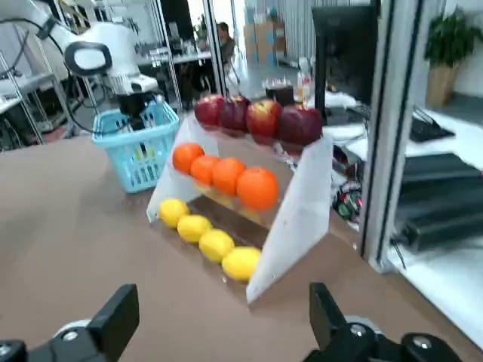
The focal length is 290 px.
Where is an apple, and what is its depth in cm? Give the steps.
Pixel: (264, 112)
Opposite edges: (257, 141), (267, 100)
Span in the image = sqrt((267 - 257)**2 + (141 - 100)**2) = 42 px
Actual span ~ 7.8 cm
Depth = focal length * actual span / span in the image = 290 * 7.8 / 42 = 53.9 cm
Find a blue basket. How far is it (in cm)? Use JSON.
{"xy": [138, 154], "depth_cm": 75.8}
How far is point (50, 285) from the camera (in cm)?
55.5
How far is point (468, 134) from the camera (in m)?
0.948
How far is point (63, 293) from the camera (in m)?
0.532
